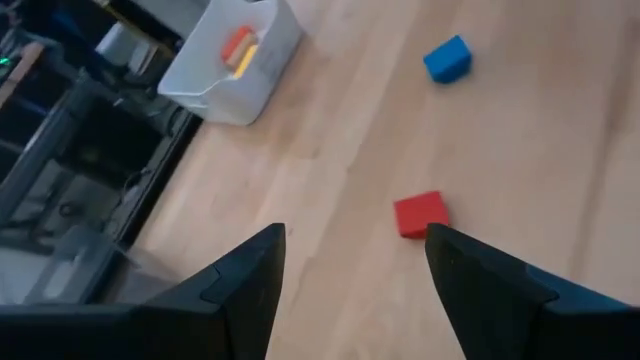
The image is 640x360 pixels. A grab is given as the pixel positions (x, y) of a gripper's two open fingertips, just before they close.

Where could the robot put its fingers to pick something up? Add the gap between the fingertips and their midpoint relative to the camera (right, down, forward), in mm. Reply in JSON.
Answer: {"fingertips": [[419, 84], [480, 50]], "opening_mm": 61, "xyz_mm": [124, -112, 315]}

